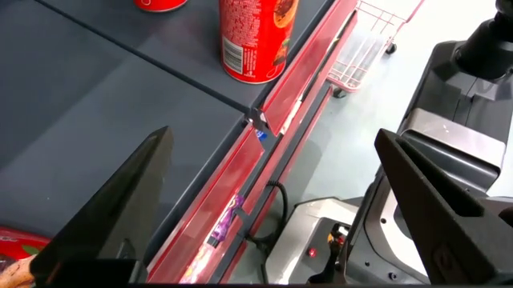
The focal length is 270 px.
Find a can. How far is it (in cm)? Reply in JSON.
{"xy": [257, 20], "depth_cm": 20.6}
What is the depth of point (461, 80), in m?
0.469
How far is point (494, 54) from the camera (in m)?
0.428
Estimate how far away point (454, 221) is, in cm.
7.9
